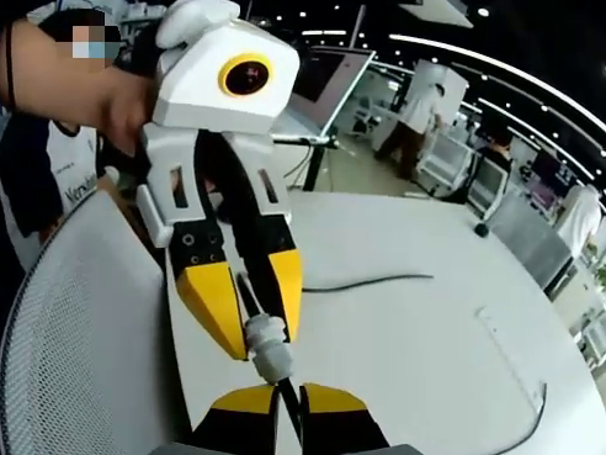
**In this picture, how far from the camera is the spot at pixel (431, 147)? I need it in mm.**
2478 millimetres, roughly.

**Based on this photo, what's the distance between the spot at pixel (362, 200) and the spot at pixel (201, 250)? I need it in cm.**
The distance is about 64.7 centimetres.

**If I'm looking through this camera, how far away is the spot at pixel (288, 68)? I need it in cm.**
It's 12.7 centimetres away.

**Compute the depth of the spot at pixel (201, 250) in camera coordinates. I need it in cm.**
That's 11.4 centimetres.

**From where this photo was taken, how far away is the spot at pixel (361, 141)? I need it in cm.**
It's roughly 420.1 centimetres from the lens.

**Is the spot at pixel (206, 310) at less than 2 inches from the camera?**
no

